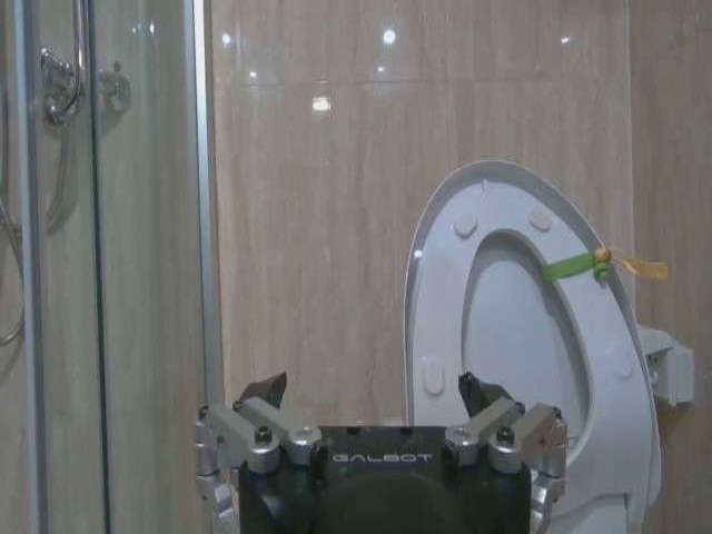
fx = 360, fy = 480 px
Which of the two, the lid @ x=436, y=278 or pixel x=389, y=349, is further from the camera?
pixel x=389, y=349

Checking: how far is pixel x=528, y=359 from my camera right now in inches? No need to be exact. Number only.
25

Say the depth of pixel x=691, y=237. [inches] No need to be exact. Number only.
31

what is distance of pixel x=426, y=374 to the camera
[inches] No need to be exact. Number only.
22

